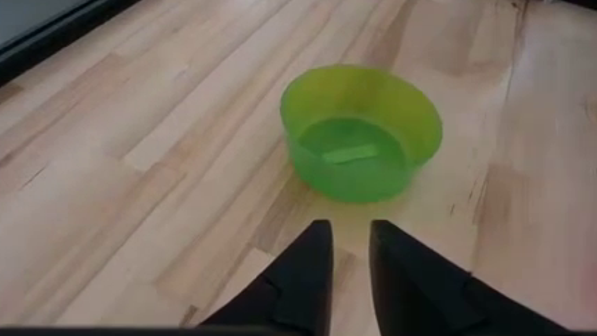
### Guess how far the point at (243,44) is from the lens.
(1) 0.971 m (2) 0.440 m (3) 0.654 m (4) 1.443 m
2

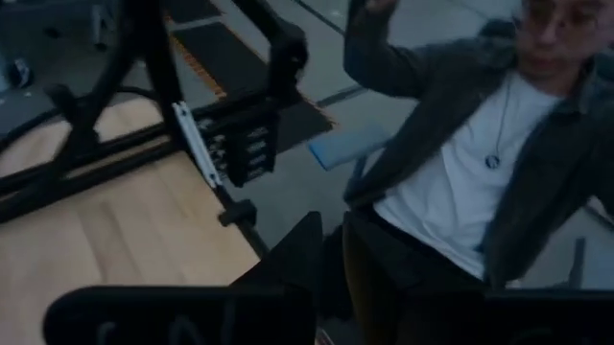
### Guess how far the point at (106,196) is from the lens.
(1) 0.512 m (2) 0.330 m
1

